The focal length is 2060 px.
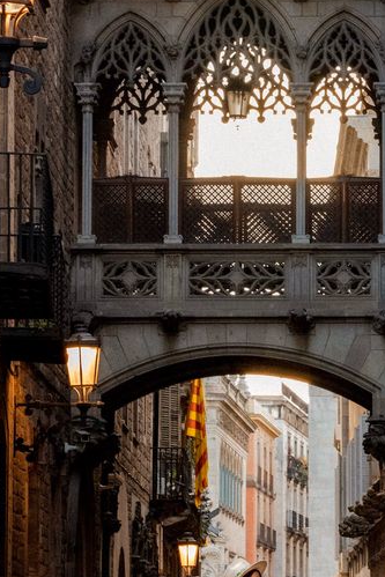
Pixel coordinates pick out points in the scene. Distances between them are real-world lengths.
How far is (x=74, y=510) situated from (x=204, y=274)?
4.20 metres

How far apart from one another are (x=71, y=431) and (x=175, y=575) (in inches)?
989

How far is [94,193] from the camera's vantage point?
27.9 metres

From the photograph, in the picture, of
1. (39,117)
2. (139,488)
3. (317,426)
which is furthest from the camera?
(317,426)

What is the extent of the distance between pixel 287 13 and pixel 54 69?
3543mm

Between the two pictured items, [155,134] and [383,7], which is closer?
[383,7]

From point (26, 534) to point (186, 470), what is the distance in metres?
20.6

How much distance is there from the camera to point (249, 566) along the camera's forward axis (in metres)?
11.0

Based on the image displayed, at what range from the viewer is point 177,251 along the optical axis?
27223 millimetres

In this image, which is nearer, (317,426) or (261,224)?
(261,224)

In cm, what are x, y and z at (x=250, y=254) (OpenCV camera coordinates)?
(77, -44, 2730)

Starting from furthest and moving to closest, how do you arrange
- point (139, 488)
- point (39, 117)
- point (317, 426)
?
point (317, 426) > point (139, 488) > point (39, 117)

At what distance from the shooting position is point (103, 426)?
2445 centimetres

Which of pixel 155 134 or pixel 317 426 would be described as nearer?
pixel 155 134

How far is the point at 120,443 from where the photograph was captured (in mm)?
34016

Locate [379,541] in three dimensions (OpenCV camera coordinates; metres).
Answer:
(2.98, 4.02, 32.56)

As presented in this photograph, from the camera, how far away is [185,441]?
44570 mm

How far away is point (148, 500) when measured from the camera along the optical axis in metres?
40.8

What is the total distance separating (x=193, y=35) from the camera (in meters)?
28.0

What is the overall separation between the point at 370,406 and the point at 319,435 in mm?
51559

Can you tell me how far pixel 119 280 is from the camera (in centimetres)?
2713

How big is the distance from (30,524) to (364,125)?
25040 millimetres

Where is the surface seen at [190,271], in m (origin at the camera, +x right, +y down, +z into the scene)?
(-0.03, -0.23, 27.26)
